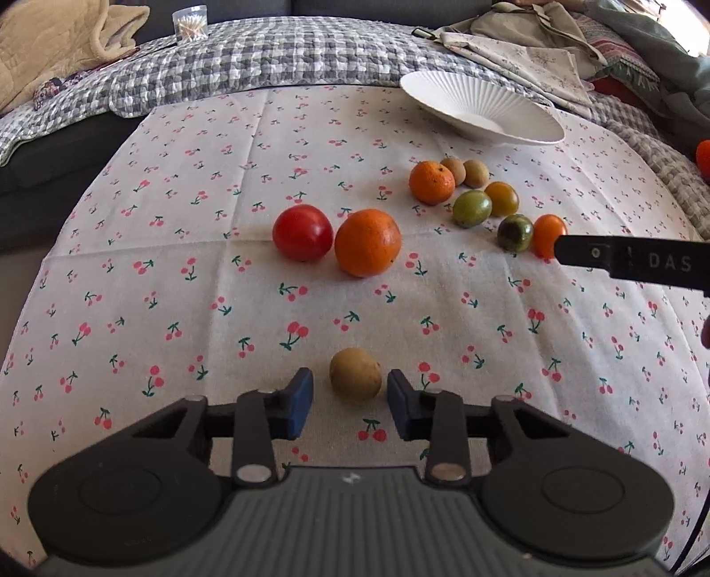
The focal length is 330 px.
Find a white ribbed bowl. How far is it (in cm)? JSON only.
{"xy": [484, 113], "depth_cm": 38.1}
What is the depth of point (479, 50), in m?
0.416
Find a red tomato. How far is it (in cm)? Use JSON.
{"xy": [301, 233], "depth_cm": 19.9}
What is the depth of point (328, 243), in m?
0.207
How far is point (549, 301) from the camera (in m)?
0.205
